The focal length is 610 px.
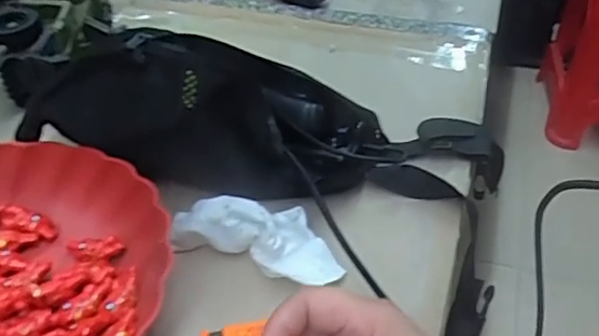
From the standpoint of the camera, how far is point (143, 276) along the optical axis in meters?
0.389

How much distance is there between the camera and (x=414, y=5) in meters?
0.735

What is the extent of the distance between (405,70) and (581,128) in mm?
1186

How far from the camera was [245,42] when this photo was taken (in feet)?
2.217

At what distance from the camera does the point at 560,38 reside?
1.688 m

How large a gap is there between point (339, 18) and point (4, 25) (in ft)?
1.133

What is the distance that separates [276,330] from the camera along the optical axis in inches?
11.26

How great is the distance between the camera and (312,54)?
64.0 centimetres

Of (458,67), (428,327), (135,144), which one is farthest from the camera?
(458,67)

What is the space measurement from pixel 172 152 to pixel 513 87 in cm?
160.5

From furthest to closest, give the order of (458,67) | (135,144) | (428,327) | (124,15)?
(124,15)
(458,67)
(135,144)
(428,327)

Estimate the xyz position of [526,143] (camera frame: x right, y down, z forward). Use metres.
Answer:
(0.650, -0.069, 1.701)

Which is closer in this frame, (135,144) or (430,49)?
(135,144)

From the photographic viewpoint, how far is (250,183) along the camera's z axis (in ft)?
1.504

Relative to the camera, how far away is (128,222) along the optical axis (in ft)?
1.387

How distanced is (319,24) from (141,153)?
31.4 centimetres

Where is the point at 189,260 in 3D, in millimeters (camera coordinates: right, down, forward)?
(-74, 62, 430)

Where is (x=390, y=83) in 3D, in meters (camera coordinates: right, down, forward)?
(0.098, -0.090, 0.646)

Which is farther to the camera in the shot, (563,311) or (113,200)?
(563,311)

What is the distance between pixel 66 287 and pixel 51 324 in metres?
0.025

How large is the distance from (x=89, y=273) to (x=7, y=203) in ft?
0.368

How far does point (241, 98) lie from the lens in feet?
1.362

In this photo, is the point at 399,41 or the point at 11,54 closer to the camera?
the point at 11,54
